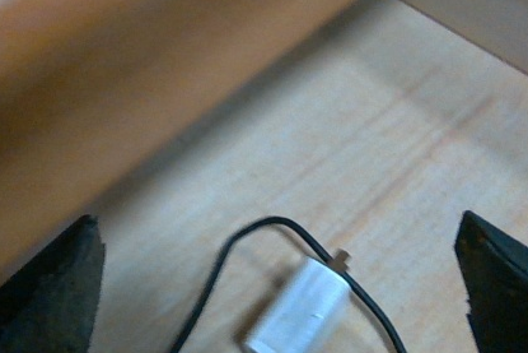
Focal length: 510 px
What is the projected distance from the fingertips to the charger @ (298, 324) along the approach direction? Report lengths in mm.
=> 69
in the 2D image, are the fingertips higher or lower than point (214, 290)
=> higher
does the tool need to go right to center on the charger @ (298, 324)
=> yes
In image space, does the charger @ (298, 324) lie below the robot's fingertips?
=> yes
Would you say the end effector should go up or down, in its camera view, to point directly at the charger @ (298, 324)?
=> down
